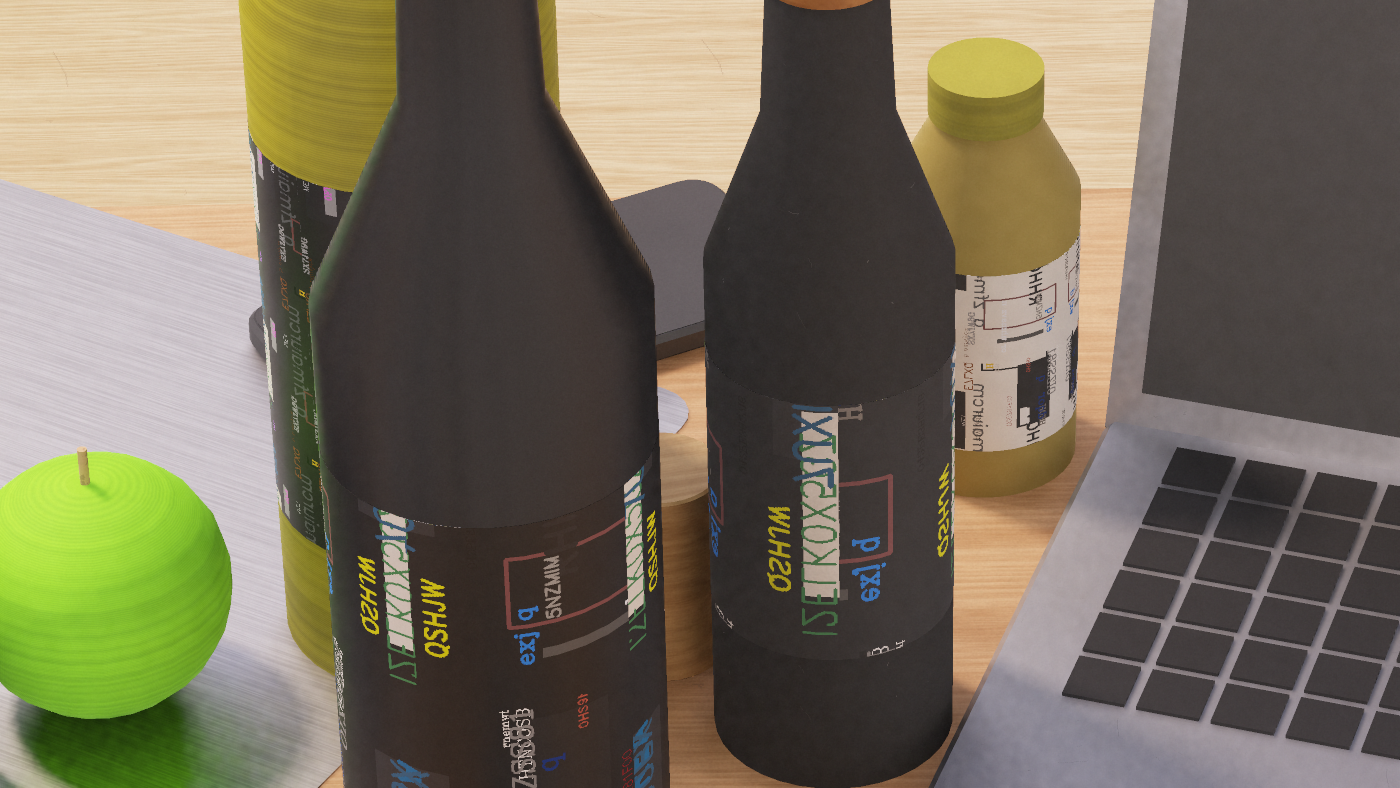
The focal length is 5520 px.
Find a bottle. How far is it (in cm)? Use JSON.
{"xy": [1006, 263], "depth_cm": 142.2}
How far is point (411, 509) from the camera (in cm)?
120.2
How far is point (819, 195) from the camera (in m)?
1.277
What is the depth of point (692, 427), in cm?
149.3
